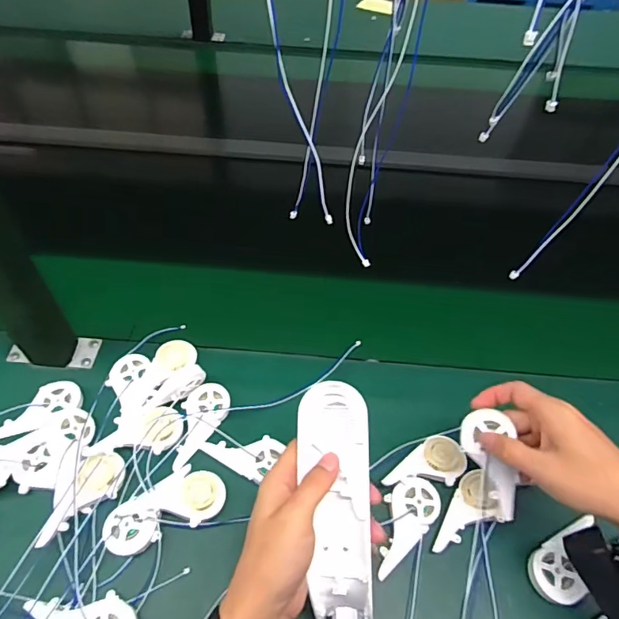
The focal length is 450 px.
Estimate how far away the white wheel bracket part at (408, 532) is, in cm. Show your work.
Edges: (439, 495), (377, 575)
Real size ≈ 9.5 cm
Size in the image = √((439 − 377)² + (575 − 495)²) = 101 px
Distance = focal length × real size / size in the image = 450 × 9.5 / 101 = 42.3 cm
